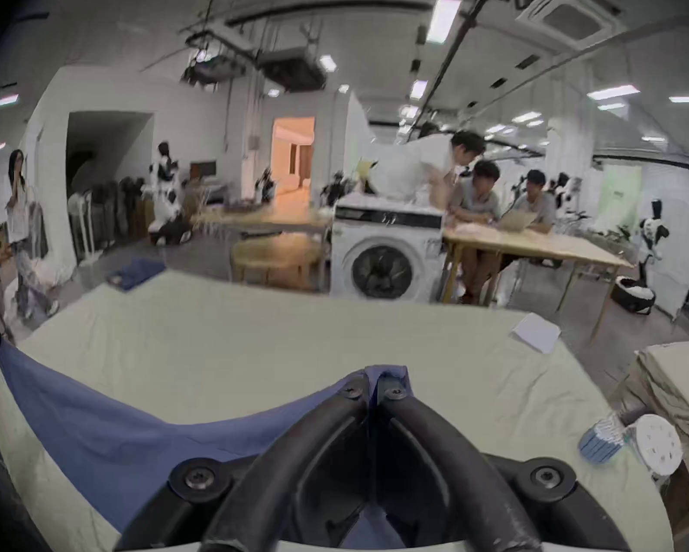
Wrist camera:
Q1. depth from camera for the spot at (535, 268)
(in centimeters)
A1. Approximately 298.2 centimeters.

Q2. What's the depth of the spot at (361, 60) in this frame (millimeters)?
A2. Approximately 5743 millimeters.

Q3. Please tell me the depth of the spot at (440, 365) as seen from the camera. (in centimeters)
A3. Roughly 56.9 centimeters.

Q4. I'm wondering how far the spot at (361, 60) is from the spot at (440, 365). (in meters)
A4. Roughly 8.645 meters.

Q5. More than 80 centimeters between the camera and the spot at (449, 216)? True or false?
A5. true

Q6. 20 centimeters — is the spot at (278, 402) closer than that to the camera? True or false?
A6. false

